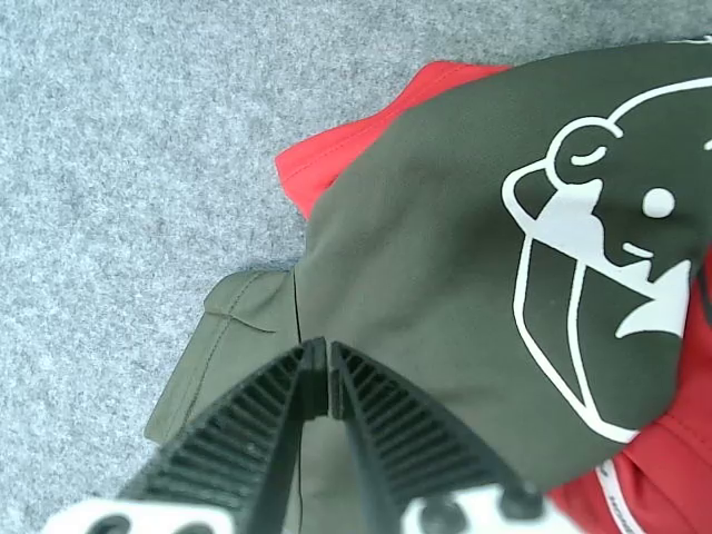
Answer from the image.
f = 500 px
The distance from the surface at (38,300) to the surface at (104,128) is 10 centimeters.
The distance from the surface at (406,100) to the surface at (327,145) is 4 centimeters.
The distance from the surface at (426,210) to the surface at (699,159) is 9 centimeters.
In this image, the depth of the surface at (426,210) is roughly 19 centimeters.
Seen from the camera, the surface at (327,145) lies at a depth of 23 centimeters.
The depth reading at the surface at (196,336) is 26 centimeters.
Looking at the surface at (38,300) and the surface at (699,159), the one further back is the surface at (38,300).
